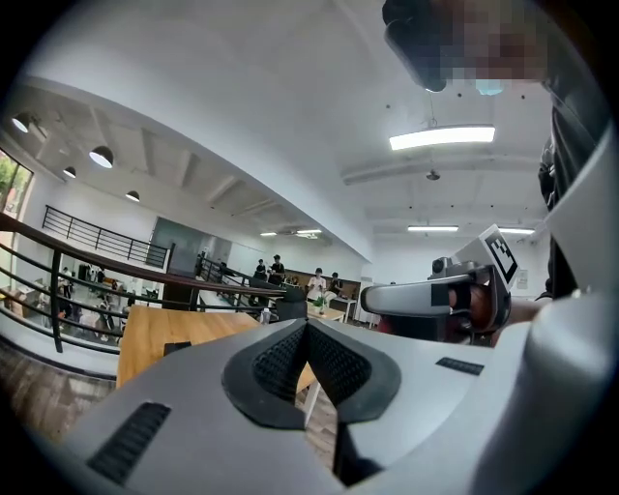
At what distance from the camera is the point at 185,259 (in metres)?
5.118

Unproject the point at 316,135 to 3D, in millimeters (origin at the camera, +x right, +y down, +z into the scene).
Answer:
(153, -1856, 2063)

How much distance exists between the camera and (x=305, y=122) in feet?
6.048

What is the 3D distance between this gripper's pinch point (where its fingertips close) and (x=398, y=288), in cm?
7.2

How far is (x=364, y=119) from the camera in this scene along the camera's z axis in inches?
63.28

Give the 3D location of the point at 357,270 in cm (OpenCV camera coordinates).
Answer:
(165.8, 74.8, 467.9)

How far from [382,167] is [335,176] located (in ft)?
2.942

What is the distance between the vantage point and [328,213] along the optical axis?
2449mm

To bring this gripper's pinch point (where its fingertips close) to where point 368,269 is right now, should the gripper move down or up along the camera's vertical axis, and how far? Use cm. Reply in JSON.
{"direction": "down", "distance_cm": 63.1}

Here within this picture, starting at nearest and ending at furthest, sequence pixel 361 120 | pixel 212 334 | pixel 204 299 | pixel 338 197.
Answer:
1. pixel 212 334
2. pixel 361 120
3. pixel 338 197
4. pixel 204 299

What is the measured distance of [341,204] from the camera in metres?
2.858

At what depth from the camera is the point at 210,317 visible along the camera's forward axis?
96.5 cm

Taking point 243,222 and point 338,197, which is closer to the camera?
point 338,197

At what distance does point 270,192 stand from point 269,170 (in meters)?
0.256

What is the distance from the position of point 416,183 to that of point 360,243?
185.3 cm

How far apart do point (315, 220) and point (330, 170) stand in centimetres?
112.6

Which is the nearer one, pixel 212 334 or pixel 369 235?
pixel 212 334

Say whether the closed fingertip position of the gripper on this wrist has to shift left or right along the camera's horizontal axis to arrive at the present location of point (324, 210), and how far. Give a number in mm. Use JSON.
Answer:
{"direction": "right", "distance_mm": 272}

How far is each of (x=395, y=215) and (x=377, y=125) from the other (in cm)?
249.2

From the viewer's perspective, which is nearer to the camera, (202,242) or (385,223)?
(385,223)

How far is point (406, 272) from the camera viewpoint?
3.766m

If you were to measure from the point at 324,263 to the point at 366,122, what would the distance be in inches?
174.44

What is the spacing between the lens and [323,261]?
540.0 centimetres

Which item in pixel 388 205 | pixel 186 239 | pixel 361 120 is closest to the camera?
pixel 361 120

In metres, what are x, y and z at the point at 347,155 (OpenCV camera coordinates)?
(0.720, -1.666, 2.311)

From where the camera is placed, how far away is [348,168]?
2.604m

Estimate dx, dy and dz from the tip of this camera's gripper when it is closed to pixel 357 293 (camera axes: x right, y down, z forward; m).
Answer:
(1.613, 1.435, 4.384)
